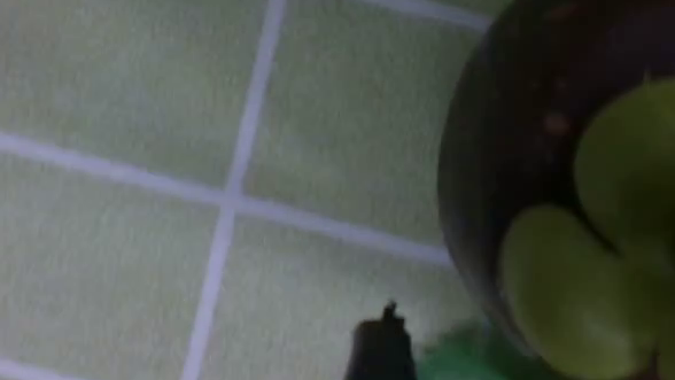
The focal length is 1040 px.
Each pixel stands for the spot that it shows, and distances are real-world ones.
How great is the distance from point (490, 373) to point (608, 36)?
75mm

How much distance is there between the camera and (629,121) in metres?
0.121

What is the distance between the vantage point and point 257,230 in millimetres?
184

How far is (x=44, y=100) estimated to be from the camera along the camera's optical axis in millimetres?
181

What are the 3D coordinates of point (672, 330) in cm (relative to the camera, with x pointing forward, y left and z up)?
(12.1, -3.8, -1.6)

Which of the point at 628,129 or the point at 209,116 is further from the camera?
the point at 209,116

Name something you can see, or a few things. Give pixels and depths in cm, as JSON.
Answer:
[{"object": "mangosteen", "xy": [643, 23], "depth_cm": 12.9}]

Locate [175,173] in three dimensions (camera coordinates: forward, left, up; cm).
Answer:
(18.3, 2.9, 0.3)

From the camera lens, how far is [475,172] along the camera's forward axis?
0.457 ft

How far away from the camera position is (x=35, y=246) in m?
0.186

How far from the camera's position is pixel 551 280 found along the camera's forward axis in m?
0.126

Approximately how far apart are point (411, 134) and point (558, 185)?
5.3 cm

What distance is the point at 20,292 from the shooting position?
0.616 feet

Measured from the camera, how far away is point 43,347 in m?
0.190

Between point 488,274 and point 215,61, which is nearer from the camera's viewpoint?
point 488,274

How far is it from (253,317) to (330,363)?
0.016m

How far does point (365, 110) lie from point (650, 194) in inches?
2.72
